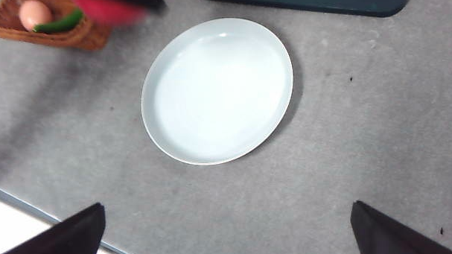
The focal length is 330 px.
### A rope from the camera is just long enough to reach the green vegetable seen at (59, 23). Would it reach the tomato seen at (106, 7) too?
yes

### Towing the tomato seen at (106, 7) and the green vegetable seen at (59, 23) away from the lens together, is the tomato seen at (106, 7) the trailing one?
yes

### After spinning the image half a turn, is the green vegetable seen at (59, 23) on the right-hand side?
yes

